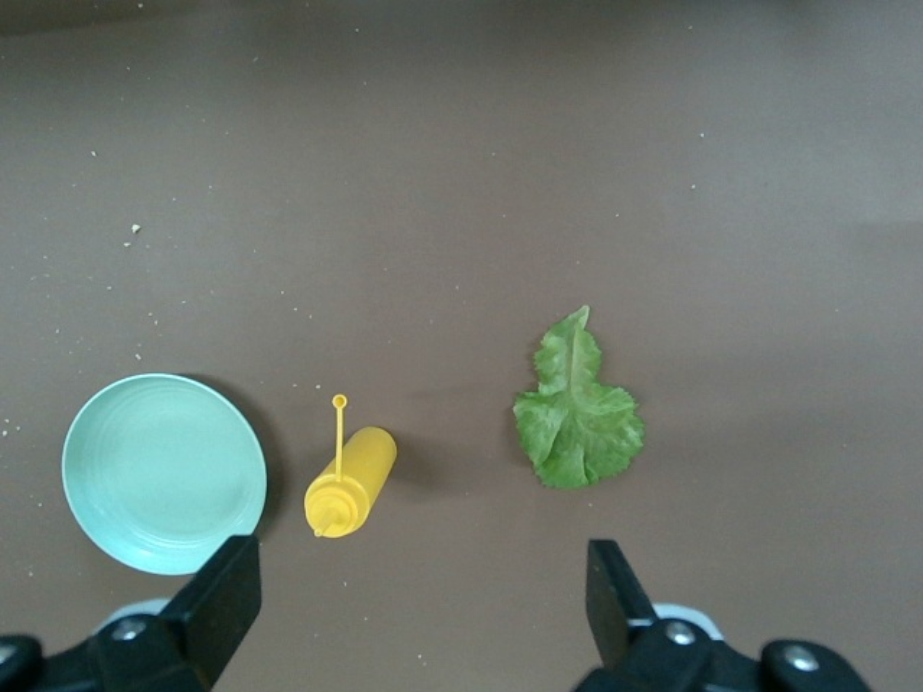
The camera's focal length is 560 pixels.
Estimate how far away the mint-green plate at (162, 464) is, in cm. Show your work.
True size ≈ 19.4 cm
Edges: (82, 526), (242, 415)
Size in the image = √((242 − 82)² + (526 − 415)²) = 195 px
Depth = focal length × true size / size in the image = 560 × 19.4 / 195 = 55.7 cm
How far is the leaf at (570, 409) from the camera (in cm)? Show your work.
True size ≈ 13.9 cm
Edges: (541, 348), (604, 478)
Size in the image = √((604 − 541)² + (478 − 348)²) = 144 px
Depth = focal length × true size / size in the image = 560 × 13.9 / 144 = 54.1 cm
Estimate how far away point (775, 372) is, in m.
0.523
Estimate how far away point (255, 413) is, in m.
0.542
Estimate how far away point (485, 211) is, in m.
0.514
